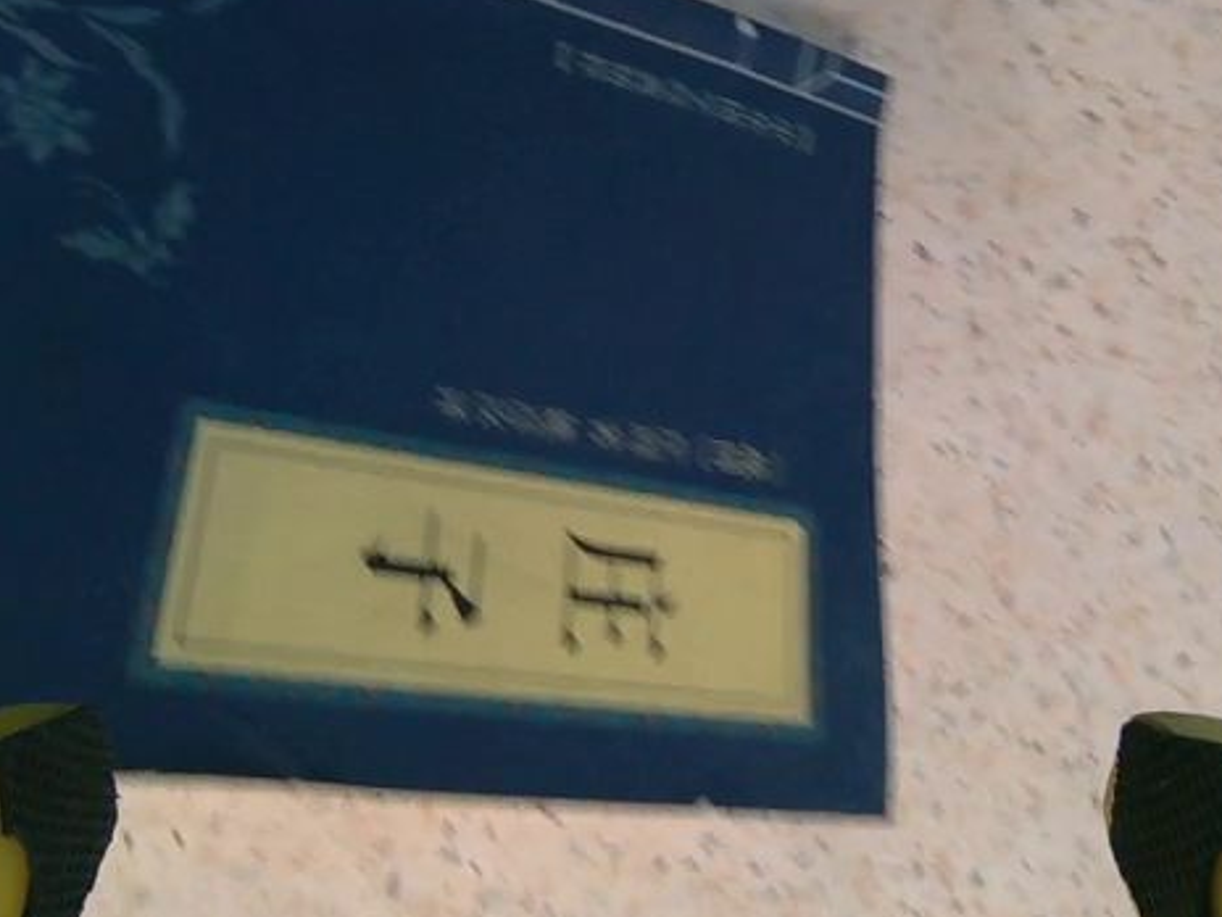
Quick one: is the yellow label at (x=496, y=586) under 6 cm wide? Yes
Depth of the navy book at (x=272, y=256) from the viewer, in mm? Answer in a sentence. The navy book at (x=272, y=256) is at a depth of 141 mm.
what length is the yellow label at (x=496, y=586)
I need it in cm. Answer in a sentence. The object referred to as the yellow label at (x=496, y=586) is roughly 9.2 cm long.
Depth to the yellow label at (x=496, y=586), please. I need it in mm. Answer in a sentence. From the viewpoint of this photo, the yellow label at (x=496, y=586) is 138 mm away.
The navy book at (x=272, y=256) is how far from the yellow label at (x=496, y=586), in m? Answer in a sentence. The yellow label at (x=496, y=586) and the navy book at (x=272, y=256) are 0.055 m apart.
